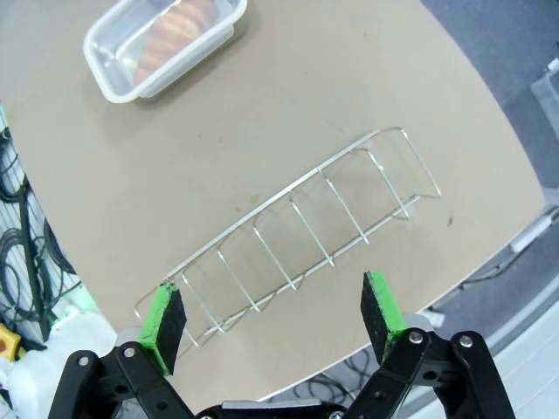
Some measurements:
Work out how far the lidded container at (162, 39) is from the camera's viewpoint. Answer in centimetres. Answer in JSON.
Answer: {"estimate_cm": 30.1}
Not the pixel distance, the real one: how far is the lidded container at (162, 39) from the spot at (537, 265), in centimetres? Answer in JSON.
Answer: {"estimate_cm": 166.2}
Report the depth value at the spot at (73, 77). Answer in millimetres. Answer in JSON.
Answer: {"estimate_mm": 366}
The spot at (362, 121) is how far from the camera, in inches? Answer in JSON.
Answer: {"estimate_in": 13.1}
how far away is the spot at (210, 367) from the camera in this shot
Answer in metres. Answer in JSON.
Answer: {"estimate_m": 0.391}
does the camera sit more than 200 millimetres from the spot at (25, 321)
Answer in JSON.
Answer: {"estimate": true}
